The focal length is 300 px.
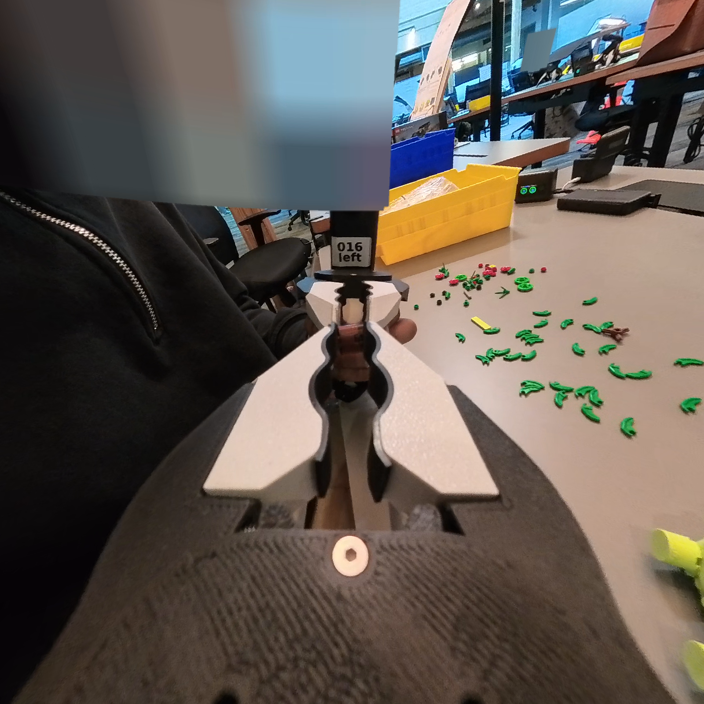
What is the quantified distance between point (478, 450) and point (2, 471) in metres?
0.196

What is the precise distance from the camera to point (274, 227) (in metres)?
4.370

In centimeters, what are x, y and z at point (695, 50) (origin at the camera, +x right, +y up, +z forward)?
(169.8, 149.1, 146.1)

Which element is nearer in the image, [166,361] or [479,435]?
[479,435]

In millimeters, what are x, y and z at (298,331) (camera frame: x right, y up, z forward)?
(-64, 24, 353)

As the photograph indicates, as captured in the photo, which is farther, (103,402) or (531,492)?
(103,402)

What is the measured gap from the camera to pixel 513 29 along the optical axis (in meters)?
4.910

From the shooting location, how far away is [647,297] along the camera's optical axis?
33.8 cm

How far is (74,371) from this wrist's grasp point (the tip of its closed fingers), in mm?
154

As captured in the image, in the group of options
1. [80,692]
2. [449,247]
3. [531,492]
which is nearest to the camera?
[80,692]

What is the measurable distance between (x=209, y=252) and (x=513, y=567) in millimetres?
400

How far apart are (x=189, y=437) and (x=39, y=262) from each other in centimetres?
16.9

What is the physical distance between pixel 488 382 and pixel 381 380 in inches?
9.54

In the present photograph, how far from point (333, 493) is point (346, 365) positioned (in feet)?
0.374

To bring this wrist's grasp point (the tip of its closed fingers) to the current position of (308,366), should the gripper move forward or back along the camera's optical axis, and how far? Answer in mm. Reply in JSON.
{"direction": "back", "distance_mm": 51}

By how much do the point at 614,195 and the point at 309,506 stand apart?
2.336 feet

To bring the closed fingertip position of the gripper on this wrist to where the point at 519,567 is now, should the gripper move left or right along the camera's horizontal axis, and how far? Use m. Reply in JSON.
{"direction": "right", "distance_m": 0.027}

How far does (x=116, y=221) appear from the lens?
0.216 m

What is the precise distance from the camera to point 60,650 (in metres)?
0.043

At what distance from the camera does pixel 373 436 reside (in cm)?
7.7

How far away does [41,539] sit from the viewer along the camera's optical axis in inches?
5.39

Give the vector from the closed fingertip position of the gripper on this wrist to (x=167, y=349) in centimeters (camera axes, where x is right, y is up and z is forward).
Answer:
(-13.9, -1.3, 6.9)

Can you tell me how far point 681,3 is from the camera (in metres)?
1.403

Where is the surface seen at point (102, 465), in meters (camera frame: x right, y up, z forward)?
(-0.135, -0.062, 0.161)

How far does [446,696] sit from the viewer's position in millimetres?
37

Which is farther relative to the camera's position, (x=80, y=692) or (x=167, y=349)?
(x=167, y=349)

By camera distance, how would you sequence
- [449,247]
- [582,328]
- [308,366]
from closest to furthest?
[308,366], [582,328], [449,247]
